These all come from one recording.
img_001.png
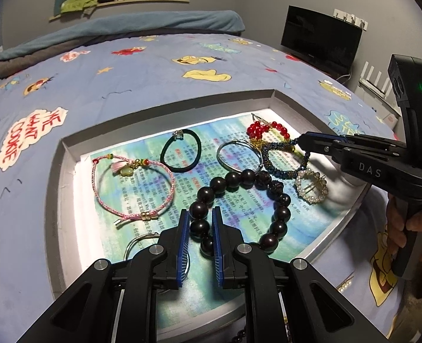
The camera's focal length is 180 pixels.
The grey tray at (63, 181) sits 0.128 metres from the camera.
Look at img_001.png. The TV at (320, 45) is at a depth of 0.993 metres.
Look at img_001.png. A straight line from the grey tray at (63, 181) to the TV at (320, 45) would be 1.679 metres long.
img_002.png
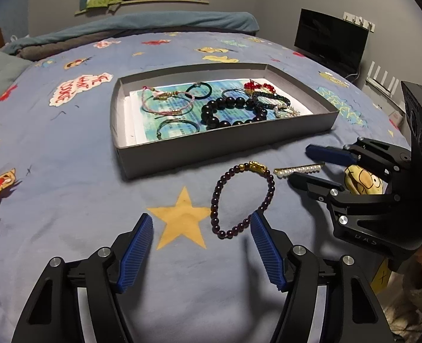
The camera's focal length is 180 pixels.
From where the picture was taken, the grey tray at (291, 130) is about 0.191 metres away.
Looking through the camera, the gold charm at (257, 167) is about 0.167 metres away.
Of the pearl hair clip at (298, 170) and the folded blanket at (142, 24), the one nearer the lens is the pearl hair clip.
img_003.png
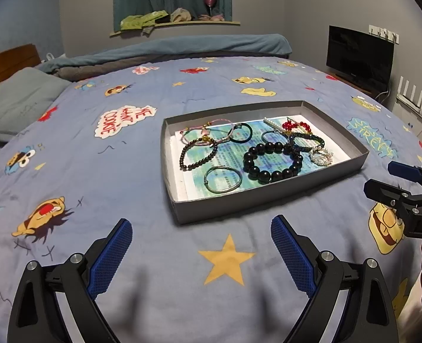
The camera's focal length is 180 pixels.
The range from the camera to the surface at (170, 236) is 0.171 metres.
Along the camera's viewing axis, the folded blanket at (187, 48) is 0.971 metres out.
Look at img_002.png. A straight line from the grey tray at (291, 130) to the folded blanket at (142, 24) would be 1.146 metres long.
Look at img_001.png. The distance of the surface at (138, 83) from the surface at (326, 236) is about 0.363 metres.
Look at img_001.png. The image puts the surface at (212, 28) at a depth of 0.868 metres.
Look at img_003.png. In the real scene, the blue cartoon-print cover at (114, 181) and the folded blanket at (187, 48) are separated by 1.092 metres, point to point.
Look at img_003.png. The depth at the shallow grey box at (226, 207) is 0.178 metres.
